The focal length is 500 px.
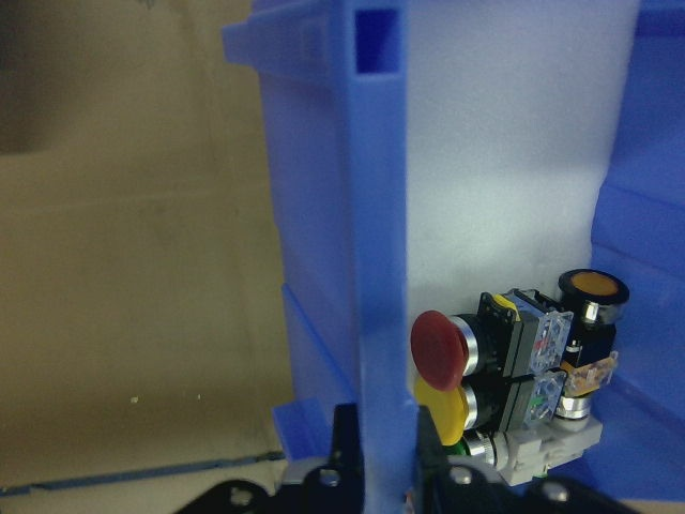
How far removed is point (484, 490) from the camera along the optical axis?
0.358 ft

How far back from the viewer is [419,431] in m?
0.138

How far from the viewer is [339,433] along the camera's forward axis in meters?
0.137

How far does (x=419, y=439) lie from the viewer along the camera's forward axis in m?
0.134

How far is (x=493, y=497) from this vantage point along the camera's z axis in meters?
0.108

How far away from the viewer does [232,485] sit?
0.108 meters

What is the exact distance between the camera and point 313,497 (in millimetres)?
107

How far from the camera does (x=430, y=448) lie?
0.129 meters

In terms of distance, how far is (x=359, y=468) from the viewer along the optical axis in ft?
0.395
